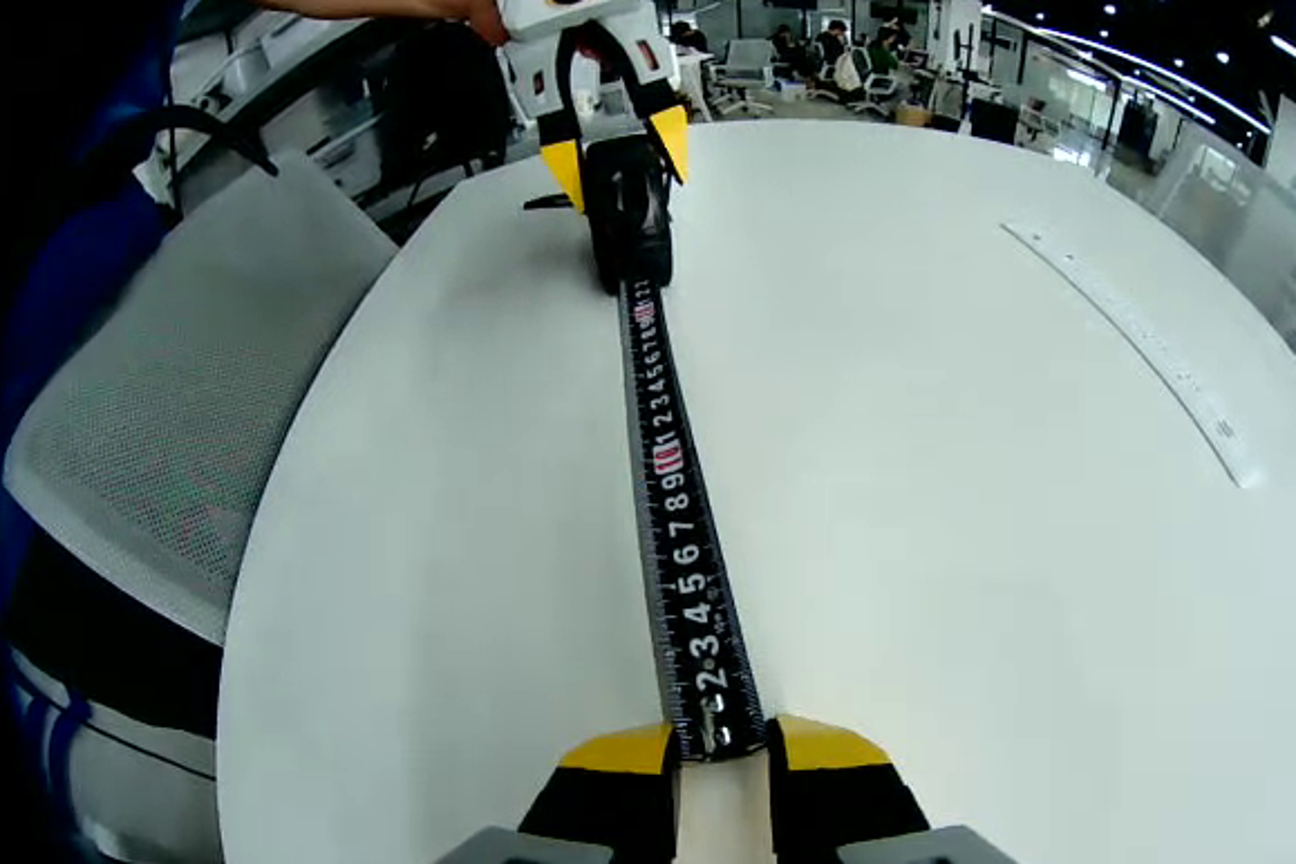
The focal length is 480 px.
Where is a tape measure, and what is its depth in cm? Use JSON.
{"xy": [708, 688], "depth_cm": 11.9}
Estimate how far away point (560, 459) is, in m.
0.187
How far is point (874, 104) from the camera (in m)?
3.549
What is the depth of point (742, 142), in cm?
46.0
